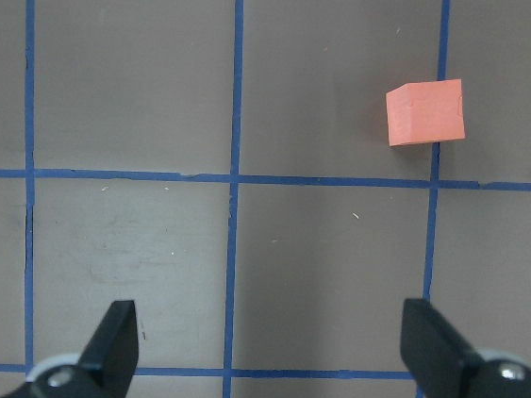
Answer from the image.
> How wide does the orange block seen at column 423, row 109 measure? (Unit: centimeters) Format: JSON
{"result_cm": 7.7}
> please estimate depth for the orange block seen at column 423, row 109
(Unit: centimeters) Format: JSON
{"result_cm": 46.0}
